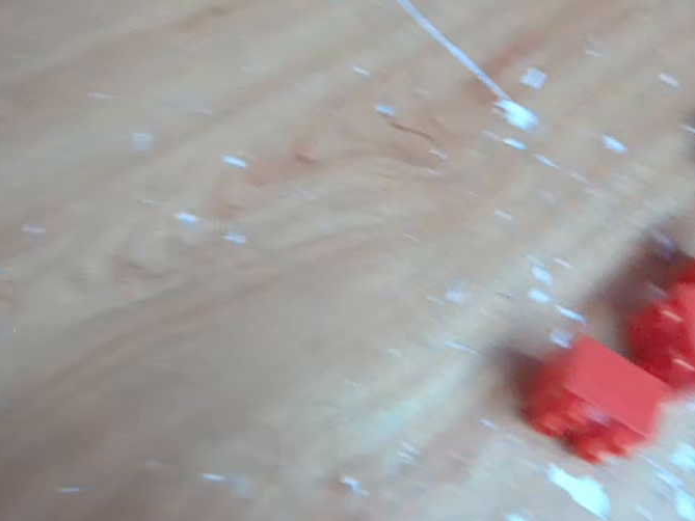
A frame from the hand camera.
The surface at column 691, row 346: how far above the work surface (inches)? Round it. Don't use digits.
one inch
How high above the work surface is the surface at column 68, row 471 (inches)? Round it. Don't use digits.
zero inches
